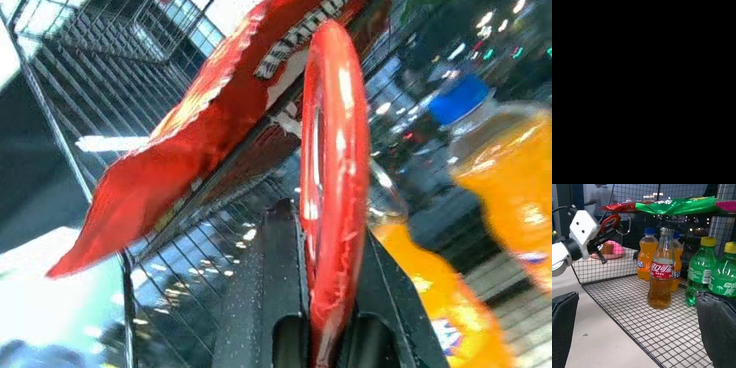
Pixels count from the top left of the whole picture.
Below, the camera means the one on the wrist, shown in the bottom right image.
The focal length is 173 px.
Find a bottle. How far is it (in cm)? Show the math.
Location: (661, 279)
Opposite edges: (658, 308), (666, 228)
Size in the image = √((666 − 658)² + (308 − 228)²) = 80 px
Physical size ≈ 17.4 cm
Depth = focal length × physical size ÷ size in the image = 173 × 17.4 ÷ 80 = 37.6 cm
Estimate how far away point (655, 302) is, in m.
0.384
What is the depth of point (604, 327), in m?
0.326
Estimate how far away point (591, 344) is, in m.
0.284
